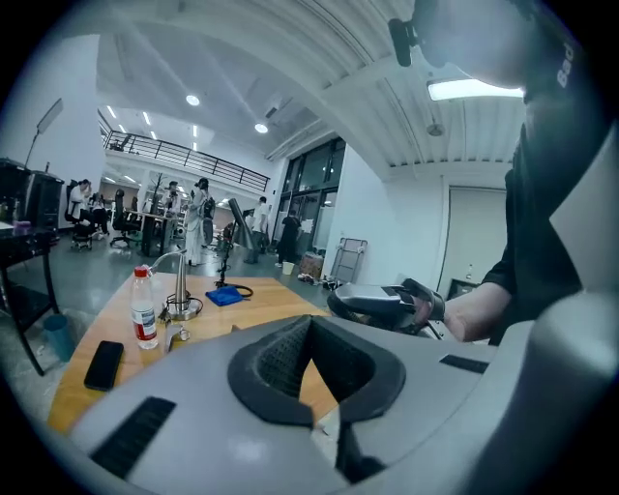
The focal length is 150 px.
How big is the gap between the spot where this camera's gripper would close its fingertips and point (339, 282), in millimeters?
2815

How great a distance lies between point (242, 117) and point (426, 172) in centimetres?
535.3

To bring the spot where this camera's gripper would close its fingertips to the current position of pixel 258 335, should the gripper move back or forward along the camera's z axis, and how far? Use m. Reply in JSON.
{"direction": "back", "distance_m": 0.036}

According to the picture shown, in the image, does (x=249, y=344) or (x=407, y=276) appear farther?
(x=407, y=276)

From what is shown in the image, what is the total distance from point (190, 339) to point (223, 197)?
5759 millimetres

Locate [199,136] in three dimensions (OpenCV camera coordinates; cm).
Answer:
(-385.6, -383.9, 370.0)

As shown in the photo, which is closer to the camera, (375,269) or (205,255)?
(375,269)

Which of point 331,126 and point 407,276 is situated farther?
point 407,276

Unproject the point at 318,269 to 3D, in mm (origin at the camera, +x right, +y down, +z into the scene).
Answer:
(214, 546, 3322)

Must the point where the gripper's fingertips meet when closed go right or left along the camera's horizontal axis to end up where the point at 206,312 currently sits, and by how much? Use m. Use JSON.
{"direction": "left", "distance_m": 0.427}

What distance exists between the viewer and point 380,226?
8.279 ft

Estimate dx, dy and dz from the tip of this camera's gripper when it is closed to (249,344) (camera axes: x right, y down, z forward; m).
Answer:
(-0.039, -0.001, -0.045)

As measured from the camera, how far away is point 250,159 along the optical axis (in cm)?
512.8

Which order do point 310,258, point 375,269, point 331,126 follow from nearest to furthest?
point 331,126 < point 375,269 < point 310,258

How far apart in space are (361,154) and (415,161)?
106.8 centimetres

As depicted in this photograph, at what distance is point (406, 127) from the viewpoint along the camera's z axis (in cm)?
137.4

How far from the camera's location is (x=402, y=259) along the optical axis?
2.173 m

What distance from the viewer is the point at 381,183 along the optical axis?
2.579 meters

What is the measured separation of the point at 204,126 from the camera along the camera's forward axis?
3654 mm

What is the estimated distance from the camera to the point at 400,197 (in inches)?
90.38

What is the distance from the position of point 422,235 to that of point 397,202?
72.7cm

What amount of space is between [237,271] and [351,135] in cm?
287.0

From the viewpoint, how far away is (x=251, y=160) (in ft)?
17.012

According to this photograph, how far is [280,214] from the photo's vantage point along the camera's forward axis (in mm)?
5462

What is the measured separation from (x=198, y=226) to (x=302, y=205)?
10.388 feet

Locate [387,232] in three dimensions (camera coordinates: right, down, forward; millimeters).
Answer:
(1389, -233, 2420)

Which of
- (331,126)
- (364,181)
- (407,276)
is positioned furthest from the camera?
(364,181)
